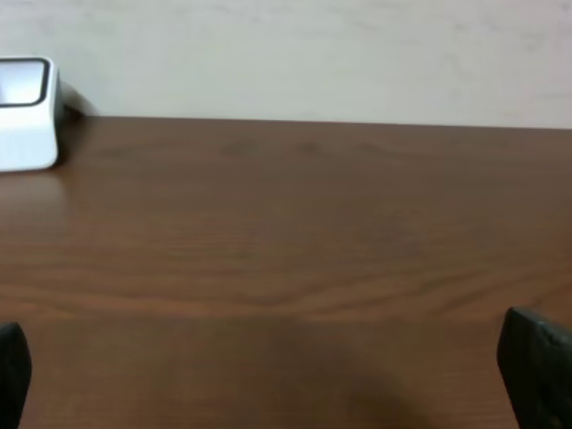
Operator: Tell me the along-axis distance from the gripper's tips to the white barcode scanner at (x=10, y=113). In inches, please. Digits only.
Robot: 14.5
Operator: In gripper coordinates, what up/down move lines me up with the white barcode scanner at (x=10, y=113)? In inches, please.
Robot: 2.0 down
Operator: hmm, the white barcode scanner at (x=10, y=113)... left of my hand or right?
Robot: left
